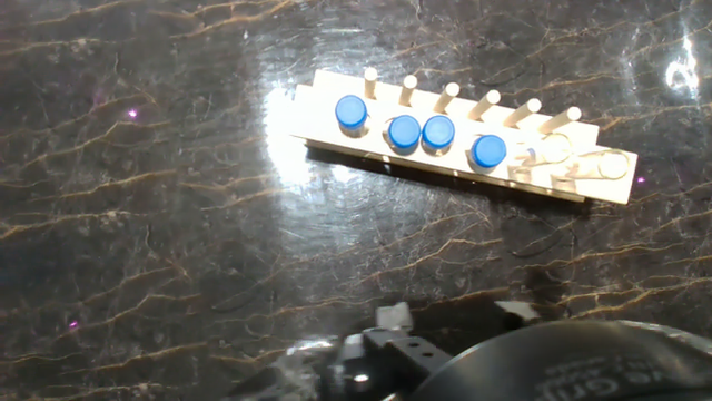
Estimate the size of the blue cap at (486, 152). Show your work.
Real size: about 2.1 cm
Endpoints: (476, 163), (500, 139)
Apparent size = sqrt((500 - 476)^2 + (163 - 139)^2) = 34 px
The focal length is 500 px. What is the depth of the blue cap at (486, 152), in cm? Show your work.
Distance from the camera = focal length * real size / apparent size = 500 * 2.1 / 34 = 30.9 cm
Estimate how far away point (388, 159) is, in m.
0.381
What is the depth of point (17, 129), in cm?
42.6
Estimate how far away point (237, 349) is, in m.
0.424
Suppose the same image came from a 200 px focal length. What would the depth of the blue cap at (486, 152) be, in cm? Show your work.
Distance from the camera = focal length * real size / apparent size = 200 * 2.1 / 34 = 12.4 cm
